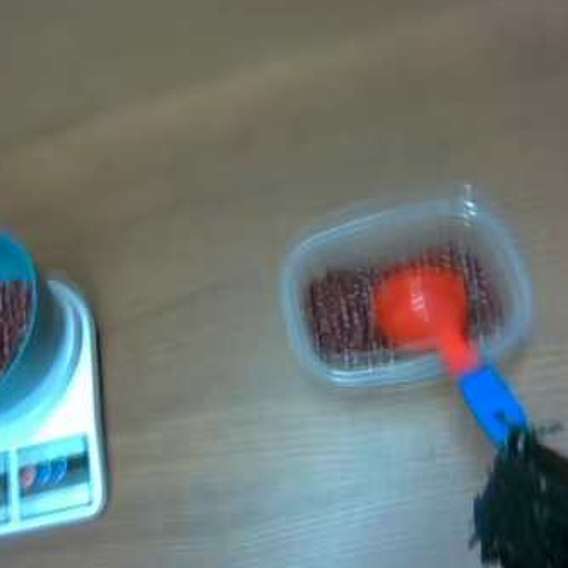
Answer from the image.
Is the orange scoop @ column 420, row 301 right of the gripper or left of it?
Easy: right.
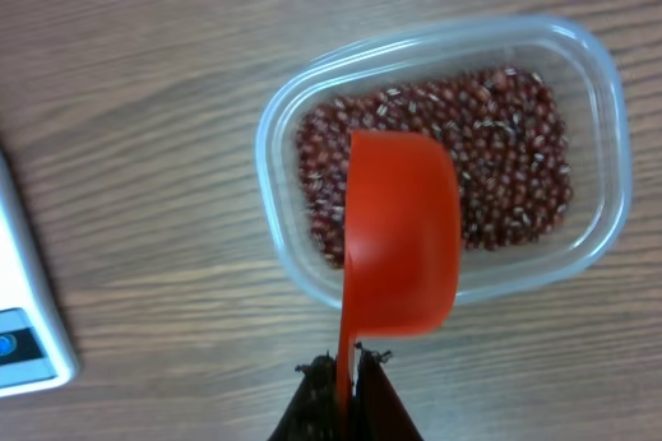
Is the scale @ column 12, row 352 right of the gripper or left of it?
Easy: left.
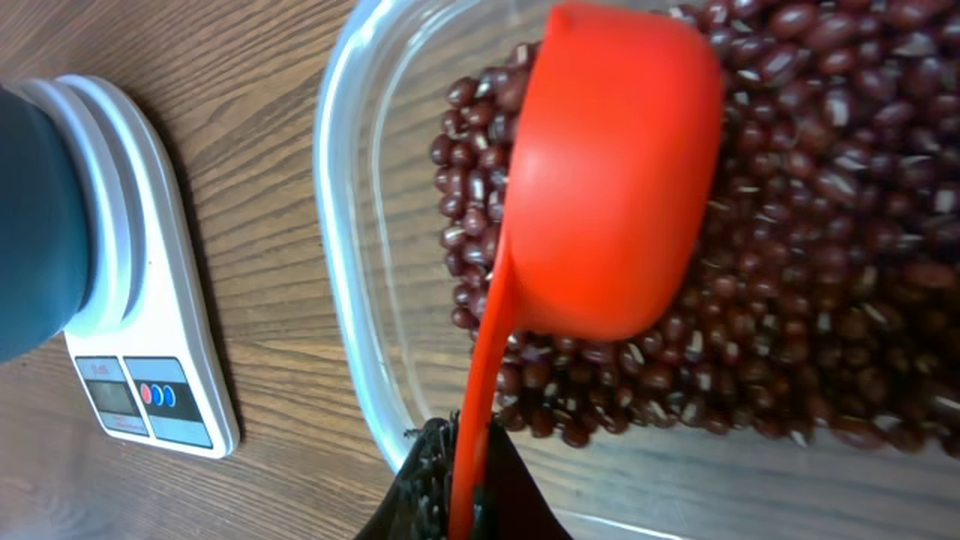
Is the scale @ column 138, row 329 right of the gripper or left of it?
Easy: left.
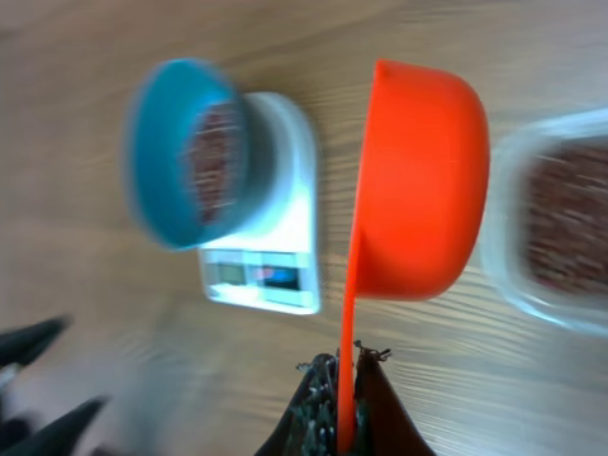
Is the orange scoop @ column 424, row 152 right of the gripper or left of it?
Easy: right.
